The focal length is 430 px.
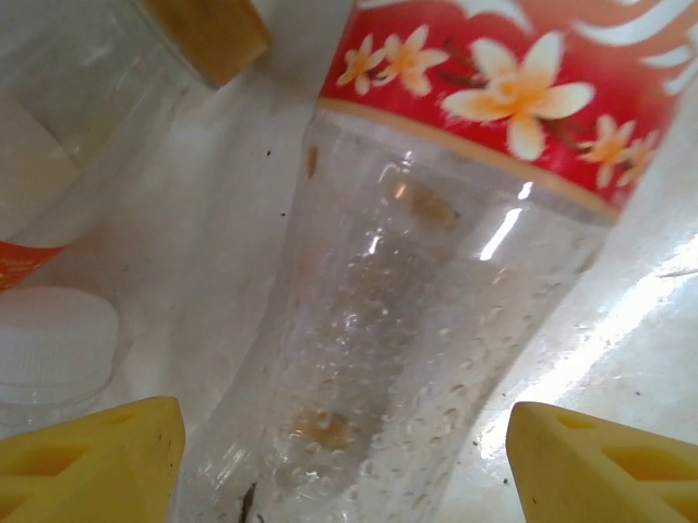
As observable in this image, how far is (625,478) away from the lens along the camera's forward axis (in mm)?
61

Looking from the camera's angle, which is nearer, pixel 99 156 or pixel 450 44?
pixel 450 44

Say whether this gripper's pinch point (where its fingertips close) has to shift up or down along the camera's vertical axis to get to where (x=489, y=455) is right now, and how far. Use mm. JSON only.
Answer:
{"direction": "down", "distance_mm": 26}

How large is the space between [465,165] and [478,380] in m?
0.08

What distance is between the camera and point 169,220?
0.433 ft

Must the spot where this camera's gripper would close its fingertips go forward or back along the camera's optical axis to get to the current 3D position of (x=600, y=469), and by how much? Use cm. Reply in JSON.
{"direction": "back", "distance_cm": 3.0}

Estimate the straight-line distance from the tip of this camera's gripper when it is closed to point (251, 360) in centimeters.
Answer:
5.2

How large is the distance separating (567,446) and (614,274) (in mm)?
66

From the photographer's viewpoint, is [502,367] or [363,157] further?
[502,367]

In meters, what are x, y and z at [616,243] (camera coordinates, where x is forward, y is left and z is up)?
(0.116, -0.075, 0.006)

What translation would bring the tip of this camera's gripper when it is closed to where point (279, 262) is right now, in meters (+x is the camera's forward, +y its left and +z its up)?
(0.036, 0.020, 0.035)

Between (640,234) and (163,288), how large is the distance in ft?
0.46

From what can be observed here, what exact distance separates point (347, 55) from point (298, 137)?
55mm

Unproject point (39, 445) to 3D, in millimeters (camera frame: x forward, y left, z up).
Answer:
(71, 50, -30)

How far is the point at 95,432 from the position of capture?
0.242 ft

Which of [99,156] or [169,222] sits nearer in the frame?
[99,156]

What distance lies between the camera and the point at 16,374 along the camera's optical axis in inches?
3.80

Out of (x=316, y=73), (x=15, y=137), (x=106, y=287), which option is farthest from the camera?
(x=106, y=287)

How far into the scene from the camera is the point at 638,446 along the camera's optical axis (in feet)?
0.23

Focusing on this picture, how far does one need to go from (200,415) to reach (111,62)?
109 millimetres

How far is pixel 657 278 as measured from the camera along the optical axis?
116mm

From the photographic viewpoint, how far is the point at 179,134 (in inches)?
4.95

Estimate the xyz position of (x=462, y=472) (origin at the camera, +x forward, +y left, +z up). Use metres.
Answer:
(0.137, -0.039, -0.066)

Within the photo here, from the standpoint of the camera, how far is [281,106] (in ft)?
0.40

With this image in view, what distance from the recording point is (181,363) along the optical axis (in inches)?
5.60

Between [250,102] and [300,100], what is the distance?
0.048 ft

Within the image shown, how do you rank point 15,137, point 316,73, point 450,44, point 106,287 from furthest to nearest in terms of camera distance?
point 106,287 > point 316,73 > point 15,137 > point 450,44
